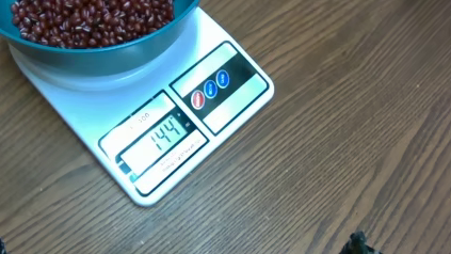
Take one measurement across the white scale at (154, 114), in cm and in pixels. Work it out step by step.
Physical size ≈ 15.0 cm
Edges: (75, 132), (209, 17)
Size in the image = √((209 - 75)² + (132 - 17)²) = 177 px
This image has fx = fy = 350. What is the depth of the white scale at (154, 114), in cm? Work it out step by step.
Distance = focal length · physical size / size in the image = 350 · 15.0 / 177 = 29.7 cm
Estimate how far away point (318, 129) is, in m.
0.30
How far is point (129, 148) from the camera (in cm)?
26.2
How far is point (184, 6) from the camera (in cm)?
26.8
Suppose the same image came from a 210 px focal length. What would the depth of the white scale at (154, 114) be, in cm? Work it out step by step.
Distance = focal length · physical size / size in the image = 210 · 15.0 / 177 = 17.8 cm
